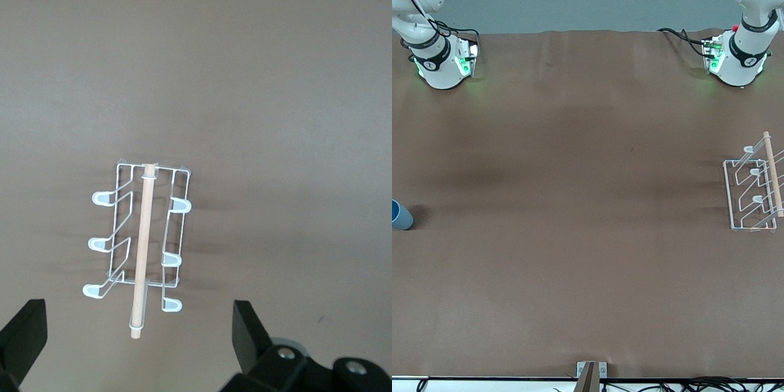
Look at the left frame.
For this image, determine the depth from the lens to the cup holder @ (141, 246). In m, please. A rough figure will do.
The z-distance from the camera to the cup holder @ (141, 246) is 0.43 m.
